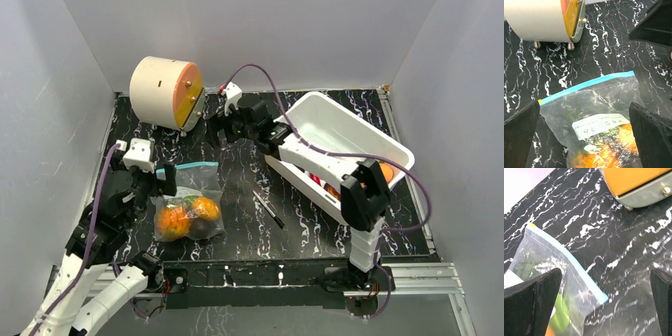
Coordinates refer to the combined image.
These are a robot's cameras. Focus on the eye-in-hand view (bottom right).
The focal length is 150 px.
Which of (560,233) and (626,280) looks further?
(560,233)

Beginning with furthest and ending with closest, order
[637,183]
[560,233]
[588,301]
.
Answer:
[560,233], [637,183], [588,301]

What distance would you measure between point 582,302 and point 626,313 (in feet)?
0.378

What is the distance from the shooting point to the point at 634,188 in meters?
0.293

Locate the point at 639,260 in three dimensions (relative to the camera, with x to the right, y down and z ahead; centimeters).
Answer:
(12.0, 1.9, 34.0)

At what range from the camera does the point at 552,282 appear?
13.3cm

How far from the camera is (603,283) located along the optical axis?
1.167 ft

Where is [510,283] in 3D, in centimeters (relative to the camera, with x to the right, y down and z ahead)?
(-14.0, 5.7, 30.5)

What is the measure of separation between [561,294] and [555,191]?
1.091ft

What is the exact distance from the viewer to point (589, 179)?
1.524ft

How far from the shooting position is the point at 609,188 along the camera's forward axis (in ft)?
0.937

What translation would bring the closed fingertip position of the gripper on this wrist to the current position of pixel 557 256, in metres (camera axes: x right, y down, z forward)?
(-0.078, -0.010, 0.178)

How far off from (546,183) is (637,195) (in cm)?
33.5

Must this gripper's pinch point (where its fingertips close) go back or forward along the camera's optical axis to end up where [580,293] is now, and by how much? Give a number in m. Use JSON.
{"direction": "forward", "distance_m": 0.126}

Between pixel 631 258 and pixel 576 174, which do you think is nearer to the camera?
pixel 631 258

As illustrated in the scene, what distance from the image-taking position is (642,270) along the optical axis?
0.330 metres

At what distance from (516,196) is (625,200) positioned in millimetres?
395

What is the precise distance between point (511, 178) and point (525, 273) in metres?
0.361

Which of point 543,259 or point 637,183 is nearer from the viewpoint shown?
point 637,183

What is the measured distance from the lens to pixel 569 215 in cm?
45.0

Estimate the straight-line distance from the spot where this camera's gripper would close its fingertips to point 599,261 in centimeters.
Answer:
22.8

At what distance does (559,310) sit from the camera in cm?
31.0

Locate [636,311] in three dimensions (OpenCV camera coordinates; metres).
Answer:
(0.103, 0.127, 0.311)

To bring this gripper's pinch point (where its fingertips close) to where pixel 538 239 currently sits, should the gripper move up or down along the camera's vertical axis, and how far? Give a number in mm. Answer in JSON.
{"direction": "up", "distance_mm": 47}

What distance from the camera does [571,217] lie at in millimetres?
446

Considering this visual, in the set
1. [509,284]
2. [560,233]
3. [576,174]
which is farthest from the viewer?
[576,174]

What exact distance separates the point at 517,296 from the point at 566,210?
0.399m
